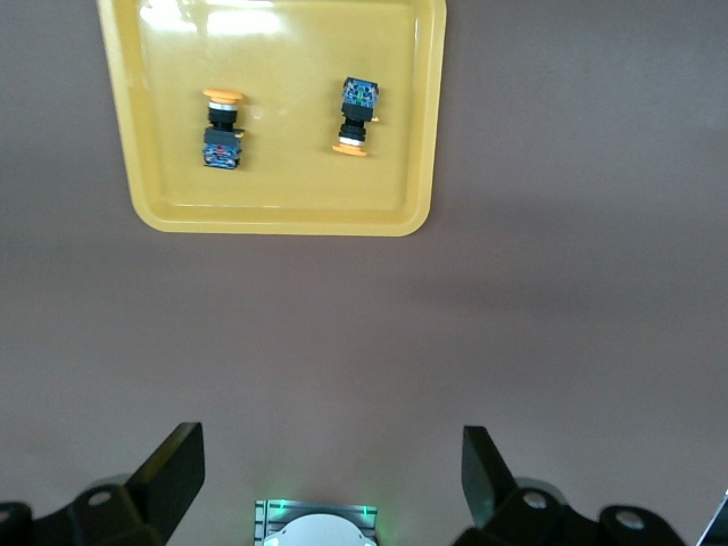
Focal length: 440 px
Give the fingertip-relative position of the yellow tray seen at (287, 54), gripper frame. 70 millimetres to the left, 257 millimetres up, 331 millimetres forward
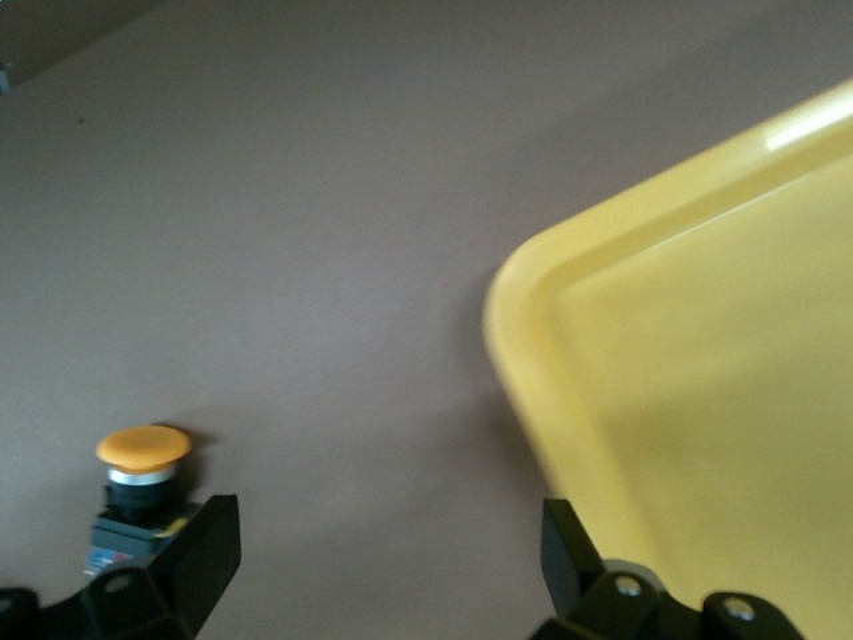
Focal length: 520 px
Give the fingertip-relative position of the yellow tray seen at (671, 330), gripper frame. 115 millimetres to the right, 49 millimetres up, 62 millimetres forward
